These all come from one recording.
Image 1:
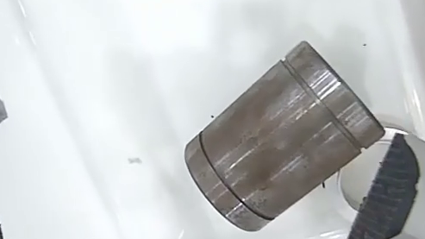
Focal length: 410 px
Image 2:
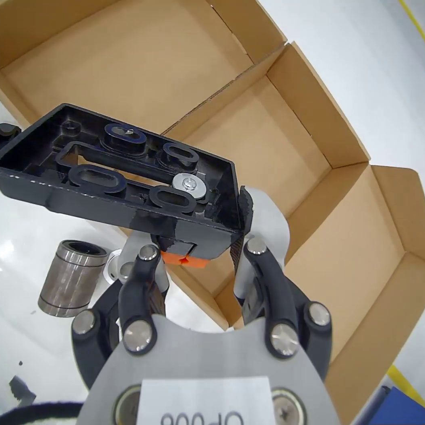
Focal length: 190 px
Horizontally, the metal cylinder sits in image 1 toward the right.
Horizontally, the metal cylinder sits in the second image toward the left.
